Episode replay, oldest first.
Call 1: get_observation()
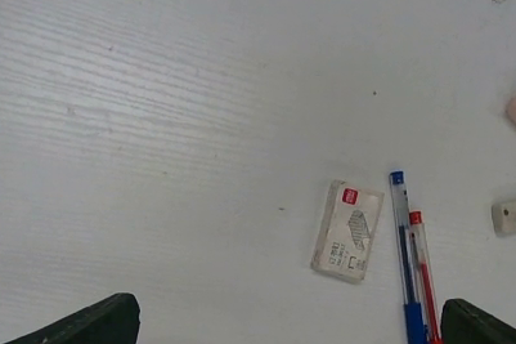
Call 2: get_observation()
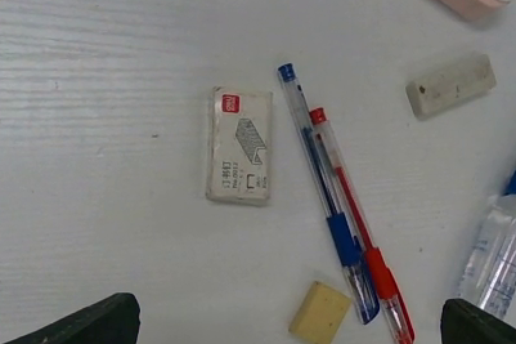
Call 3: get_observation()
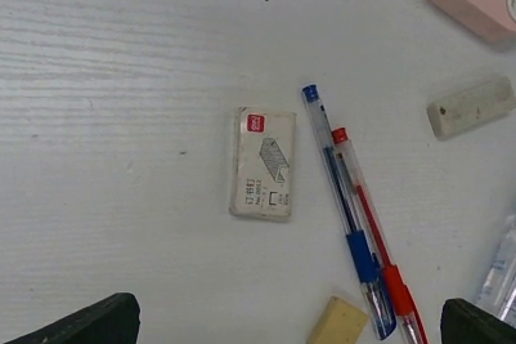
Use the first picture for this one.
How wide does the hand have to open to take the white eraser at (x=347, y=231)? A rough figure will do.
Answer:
Roughly 3 centimeters.
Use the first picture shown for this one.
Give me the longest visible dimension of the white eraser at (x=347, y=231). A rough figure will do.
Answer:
5 centimeters.
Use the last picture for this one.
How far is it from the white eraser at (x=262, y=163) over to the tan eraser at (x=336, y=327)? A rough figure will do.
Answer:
It comes to 10 centimeters.
